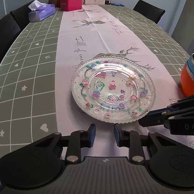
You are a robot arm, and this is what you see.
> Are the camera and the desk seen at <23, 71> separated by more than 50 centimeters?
no
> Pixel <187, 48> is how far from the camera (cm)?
169.5 centimeters
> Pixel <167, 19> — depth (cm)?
101.3 centimeters
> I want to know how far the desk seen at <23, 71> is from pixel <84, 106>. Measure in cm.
20.2 centimeters
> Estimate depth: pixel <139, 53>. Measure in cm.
29.9 centimeters
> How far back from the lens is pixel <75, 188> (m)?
0.037 meters
